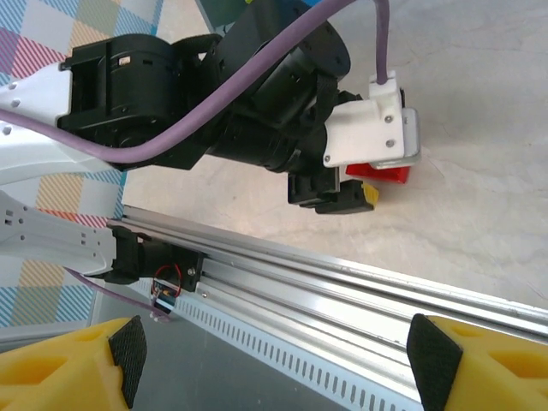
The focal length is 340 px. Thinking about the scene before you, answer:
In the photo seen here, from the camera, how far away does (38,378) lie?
2.77 inches

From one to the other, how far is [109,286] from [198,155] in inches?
26.92

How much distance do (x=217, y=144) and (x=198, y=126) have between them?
6.9 cm

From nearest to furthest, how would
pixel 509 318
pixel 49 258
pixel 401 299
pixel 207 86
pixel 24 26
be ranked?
pixel 207 86 < pixel 509 318 < pixel 401 299 < pixel 49 258 < pixel 24 26

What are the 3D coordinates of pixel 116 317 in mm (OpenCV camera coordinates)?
(-346, 248, 750)

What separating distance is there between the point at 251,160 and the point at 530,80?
26.4cm

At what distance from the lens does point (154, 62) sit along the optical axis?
211 mm

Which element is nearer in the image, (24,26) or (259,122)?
(259,122)

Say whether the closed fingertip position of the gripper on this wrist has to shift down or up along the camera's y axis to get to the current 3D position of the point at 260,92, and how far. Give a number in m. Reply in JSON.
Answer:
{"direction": "up", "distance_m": 0.107}

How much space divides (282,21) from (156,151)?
0.10m

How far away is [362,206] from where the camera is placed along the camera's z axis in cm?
31.9

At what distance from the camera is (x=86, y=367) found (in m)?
0.07

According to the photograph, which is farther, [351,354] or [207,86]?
[351,354]

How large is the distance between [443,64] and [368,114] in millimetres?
159

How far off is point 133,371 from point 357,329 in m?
0.33

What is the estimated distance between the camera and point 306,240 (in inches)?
17.20

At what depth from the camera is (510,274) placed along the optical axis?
0.29 m

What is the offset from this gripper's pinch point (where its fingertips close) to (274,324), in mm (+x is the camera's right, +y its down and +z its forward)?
(4, 123, 356)

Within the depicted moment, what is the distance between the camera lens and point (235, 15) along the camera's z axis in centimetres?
56.5

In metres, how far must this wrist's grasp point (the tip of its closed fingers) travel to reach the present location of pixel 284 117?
0.16

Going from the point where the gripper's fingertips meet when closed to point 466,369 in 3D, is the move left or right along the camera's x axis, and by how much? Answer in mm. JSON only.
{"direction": "right", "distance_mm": 38}

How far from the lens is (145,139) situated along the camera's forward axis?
204 millimetres

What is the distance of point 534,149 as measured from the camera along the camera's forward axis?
0.29m

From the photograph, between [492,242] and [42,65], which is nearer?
[492,242]

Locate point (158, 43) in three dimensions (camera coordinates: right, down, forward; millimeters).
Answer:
(-73, -107, 218)

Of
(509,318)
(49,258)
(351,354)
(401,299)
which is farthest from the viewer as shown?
(49,258)

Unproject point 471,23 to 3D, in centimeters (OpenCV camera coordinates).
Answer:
(20.6, -18.7, 34.1)
